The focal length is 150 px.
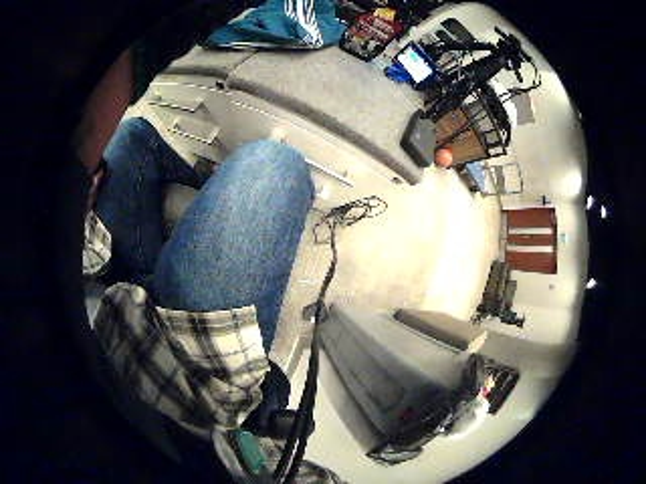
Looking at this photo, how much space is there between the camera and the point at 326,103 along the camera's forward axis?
17.7 centimetres
